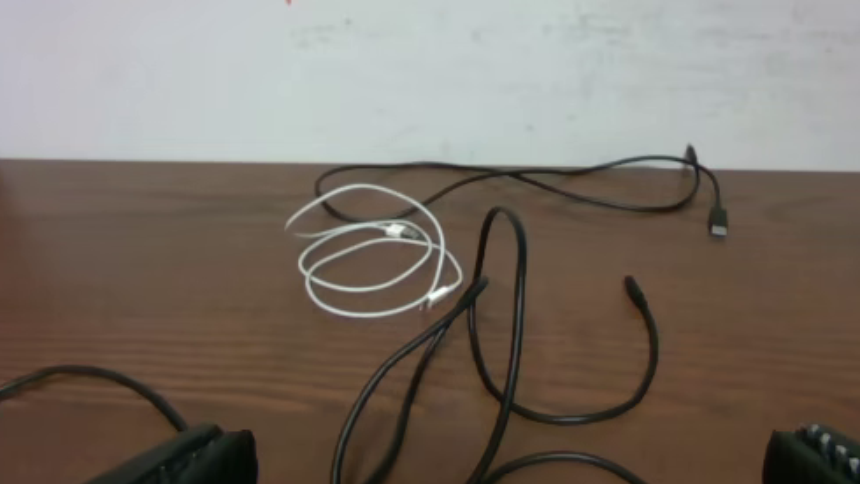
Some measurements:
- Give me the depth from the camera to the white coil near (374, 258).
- ~456 mm
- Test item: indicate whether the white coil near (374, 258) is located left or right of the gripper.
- left
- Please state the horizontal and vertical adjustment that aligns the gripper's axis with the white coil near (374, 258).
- 111 mm left, then 130 mm down
